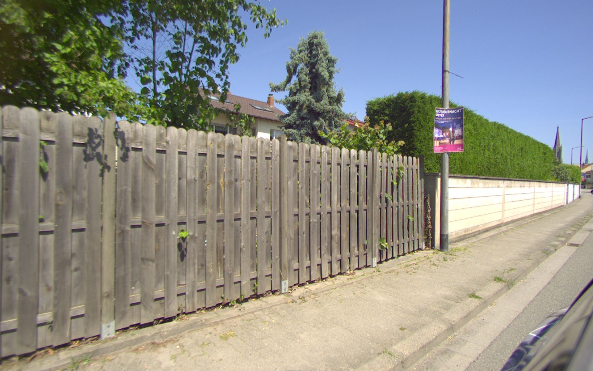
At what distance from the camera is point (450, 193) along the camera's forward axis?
689 cm

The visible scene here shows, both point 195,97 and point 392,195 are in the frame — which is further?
point 392,195

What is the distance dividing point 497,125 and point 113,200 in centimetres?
1309

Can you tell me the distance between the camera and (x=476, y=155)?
10.3m

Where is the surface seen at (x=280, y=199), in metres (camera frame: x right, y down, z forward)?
(-0.15, 0.21, 3.83)

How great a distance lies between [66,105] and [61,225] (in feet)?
4.18

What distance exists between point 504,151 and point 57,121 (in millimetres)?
14372

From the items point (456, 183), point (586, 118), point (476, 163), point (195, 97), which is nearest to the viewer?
point (195, 97)

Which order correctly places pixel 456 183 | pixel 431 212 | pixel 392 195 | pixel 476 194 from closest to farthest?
pixel 392 195 < pixel 431 212 < pixel 456 183 < pixel 476 194

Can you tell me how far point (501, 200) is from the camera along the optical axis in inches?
380

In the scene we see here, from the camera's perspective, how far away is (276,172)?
379 centimetres

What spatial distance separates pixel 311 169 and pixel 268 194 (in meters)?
0.77

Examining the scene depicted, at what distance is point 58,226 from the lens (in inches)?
95.5

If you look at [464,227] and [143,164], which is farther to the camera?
[464,227]

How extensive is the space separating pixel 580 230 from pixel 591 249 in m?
3.55

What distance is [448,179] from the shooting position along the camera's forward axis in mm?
6821

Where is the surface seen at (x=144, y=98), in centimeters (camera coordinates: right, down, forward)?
(-159, -87, 329)

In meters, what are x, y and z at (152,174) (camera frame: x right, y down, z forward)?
(-1.33, -0.07, 2.90)

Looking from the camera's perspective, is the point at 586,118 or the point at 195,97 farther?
the point at 586,118

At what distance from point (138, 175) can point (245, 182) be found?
1125 millimetres

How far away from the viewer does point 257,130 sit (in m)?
30.4

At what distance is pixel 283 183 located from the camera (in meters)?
3.84

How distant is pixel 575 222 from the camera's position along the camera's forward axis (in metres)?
11.2
